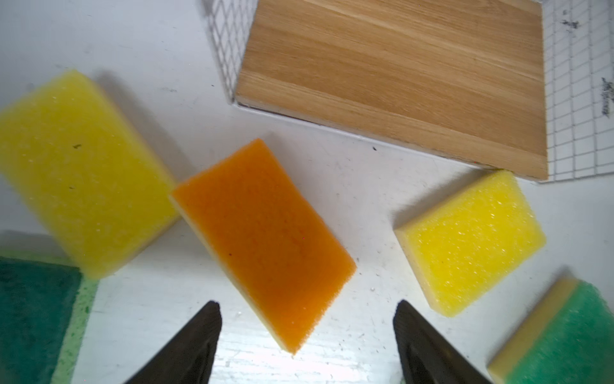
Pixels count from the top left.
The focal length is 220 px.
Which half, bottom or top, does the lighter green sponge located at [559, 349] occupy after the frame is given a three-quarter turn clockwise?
top
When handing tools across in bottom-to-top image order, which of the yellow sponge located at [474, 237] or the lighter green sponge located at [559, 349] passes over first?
the lighter green sponge
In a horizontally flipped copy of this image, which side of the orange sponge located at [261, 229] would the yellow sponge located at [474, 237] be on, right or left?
left
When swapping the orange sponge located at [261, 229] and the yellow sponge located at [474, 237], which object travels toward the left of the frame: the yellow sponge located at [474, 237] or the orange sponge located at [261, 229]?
the yellow sponge
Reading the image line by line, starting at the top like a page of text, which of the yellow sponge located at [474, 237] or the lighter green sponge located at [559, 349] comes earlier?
the yellow sponge
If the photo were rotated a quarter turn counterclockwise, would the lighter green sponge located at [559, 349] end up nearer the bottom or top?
top
